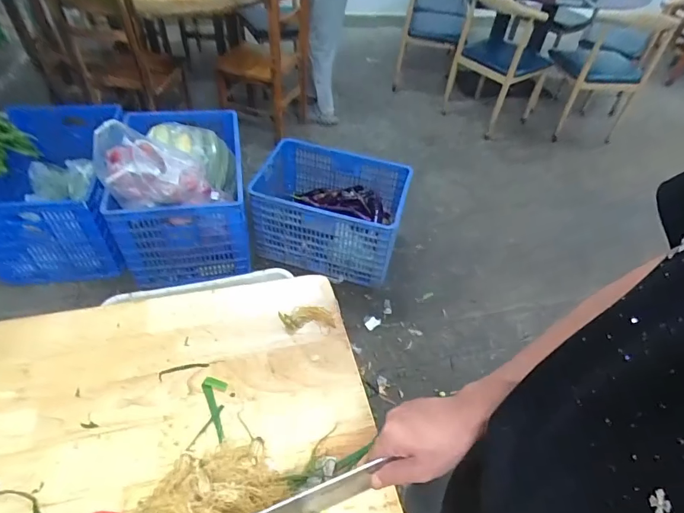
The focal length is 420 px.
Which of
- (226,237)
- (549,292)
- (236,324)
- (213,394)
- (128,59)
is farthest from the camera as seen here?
(128,59)

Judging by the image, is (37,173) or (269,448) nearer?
(269,448)

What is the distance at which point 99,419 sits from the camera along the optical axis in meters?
0.598

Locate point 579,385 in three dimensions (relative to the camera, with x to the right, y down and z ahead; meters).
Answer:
(0.187, 0.101, 0.326)

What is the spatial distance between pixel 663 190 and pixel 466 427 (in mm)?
286

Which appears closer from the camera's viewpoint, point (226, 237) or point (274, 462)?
point (274, 462)

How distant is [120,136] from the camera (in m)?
1.444

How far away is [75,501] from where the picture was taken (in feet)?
1.736

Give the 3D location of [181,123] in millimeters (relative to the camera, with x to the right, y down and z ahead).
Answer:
(-691, -571, 1787)

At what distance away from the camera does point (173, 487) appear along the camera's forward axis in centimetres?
52.2

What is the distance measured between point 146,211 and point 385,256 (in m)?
0.878

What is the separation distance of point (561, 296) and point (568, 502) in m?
1.583

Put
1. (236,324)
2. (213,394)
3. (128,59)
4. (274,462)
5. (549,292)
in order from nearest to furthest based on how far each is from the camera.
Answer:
1. (274,462)
2. (213,394)
3. (236,324)
4. (549,292)
5. (128,59)

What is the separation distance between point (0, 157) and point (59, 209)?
0.350 m

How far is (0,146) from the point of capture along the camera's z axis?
59.62 inches

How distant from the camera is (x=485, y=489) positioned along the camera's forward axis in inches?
15.17

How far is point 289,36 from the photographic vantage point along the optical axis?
2475 millimetres

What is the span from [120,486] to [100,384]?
0.158 meters

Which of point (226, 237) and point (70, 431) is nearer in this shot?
point (70, 431)

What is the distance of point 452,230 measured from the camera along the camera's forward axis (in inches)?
79.28

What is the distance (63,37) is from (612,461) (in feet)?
8.003

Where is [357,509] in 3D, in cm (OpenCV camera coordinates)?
(2.1, 33.3, 54.8)

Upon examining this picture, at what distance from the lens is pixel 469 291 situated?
5.885ft
